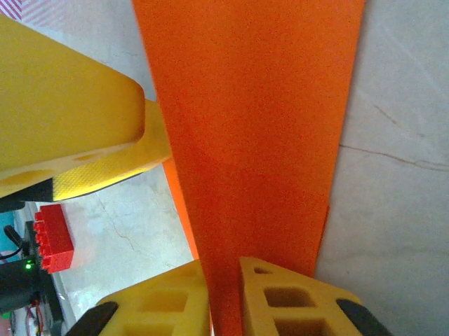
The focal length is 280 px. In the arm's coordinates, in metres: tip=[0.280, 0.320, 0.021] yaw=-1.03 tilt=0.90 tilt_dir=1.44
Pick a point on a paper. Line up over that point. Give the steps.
Paper: at (252, 140)
Where the gripper would land: (225, 272)
Offset right in the picture ≈ 0.009 m
Offset up in the picture ≈ 0.045 m
Picture right, in the arm's axes = (cos(yaw), sin(yaw)) = (cos(-1.03), sin(-1.03)) = (0.515, -0.857)
Picture up, in the arm's axes = (-sin(yaw), cos(yaw)) = (0.857, 0.515)
Move = offset right × picture right + offset up × picture up = 0.009 × (0.515, -0.857) + 0.045 × (0.857, 0.515) = (0.043, 0.015) m
Target = tip + move = (0.280, 0.320) + (0.043, 0.015) = (0.323, 0.335) m
Length of the move = √(0.043² + 0.015²) = 0.046 m
Already lined up (within 0.02 m)? 0.046 ≥ 0.02, so no
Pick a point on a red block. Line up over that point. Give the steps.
Red block: at (55, 239)
Where the gripper would land: (225, 272)
Offset right in the picture ≈ -0.241 m
Offset up in the picture ≈ -0.023 m (measured in the arm's xy plane; from this camera angle, the point appears above the landing spot)
Picture right, in the arm's axes = (cos(yaw), sin(yaw)) = (cos(-1.03), sin(-1.03)) = (0.515, -0.857)
Picture up, in the arm's axes = (-sin(yaw), cos(yaw)) = (0.857, 0.515)
Move = offset right × picture right + offset up × picture up = -0.241 × (0.515, -0.857) + (-0.023) × (0.857, 0.515) = (-0.144, 0.195) m
Target = tip + move = (0.280, 0.320) + (-0.144, 0.195) = (0.136, 0.515) m
Length of the move = √((-0.144)² + 0.195²) = 0.242 m
Already lined up (within 0.02 m)? 0.242 ≥ 0.02, so no
